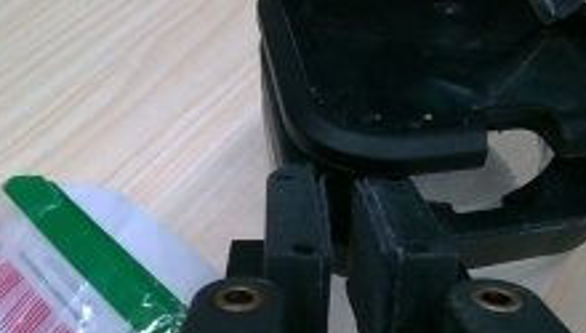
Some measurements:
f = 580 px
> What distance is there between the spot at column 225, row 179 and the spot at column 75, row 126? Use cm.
roughly 6.7 cm
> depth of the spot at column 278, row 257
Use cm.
roughly 8.1 cm
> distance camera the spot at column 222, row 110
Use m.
roughly 0.240 m
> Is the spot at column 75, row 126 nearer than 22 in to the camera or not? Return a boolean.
true
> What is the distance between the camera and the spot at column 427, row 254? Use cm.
roughly 7.7 cm
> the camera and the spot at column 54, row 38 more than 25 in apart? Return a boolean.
false
